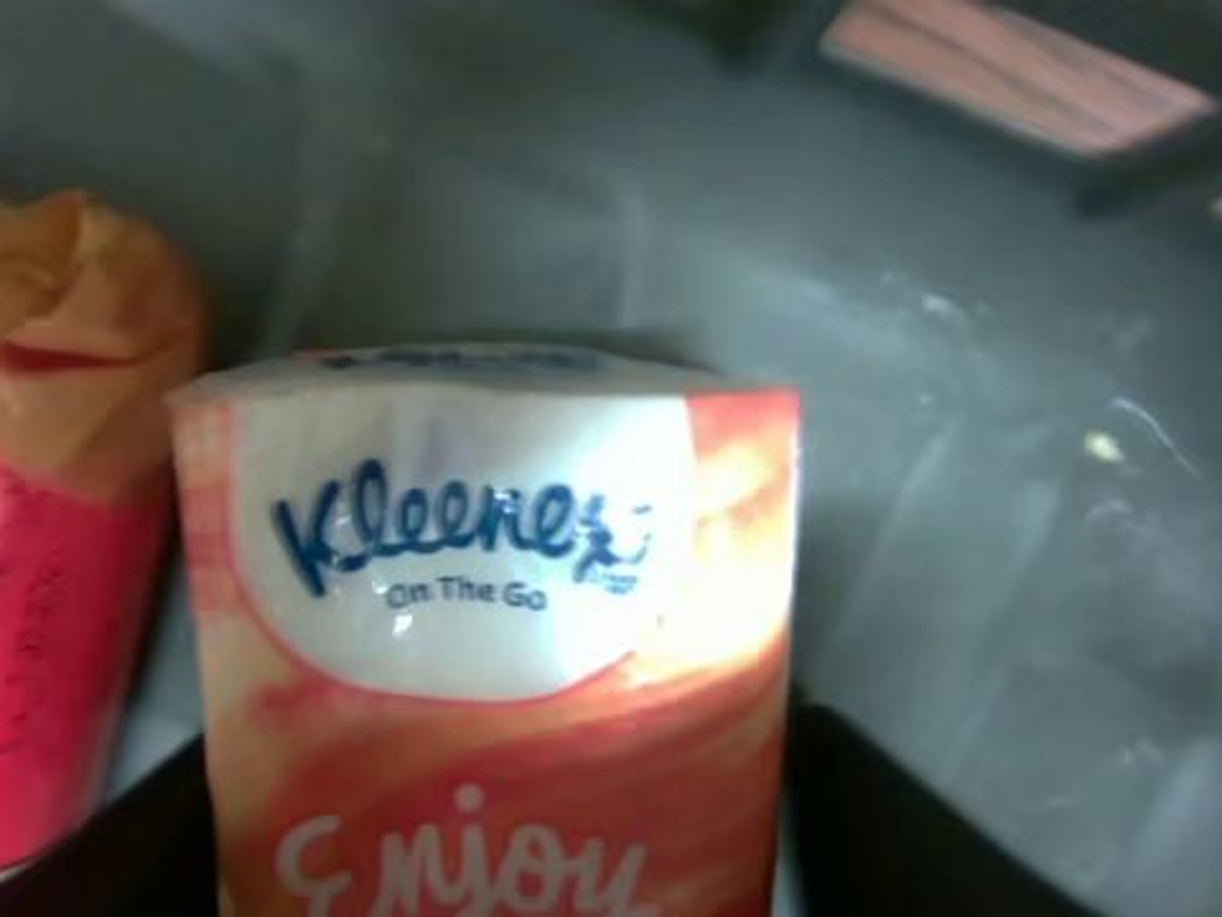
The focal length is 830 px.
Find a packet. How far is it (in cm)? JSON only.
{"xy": [490, 518], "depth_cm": 6.5}
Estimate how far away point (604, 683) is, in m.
0.07
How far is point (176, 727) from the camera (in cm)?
9.7
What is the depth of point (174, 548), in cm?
9.1
